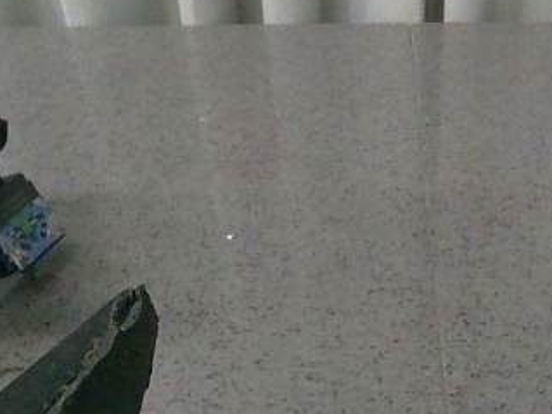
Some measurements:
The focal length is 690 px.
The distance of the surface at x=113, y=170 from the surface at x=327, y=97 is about 167 millimeters.
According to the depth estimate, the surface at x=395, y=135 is 461 millimeters from the camera.
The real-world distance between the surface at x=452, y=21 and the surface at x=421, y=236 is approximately 356 millimeters.
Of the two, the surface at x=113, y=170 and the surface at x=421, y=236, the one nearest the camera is the surface at x=421, y=236.
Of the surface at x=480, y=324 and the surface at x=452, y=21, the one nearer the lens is the surface at x=480, y=324.
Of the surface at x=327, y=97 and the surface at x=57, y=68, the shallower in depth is the surface at x=327, y=97.
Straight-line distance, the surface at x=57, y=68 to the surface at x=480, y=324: 431 millimeters.
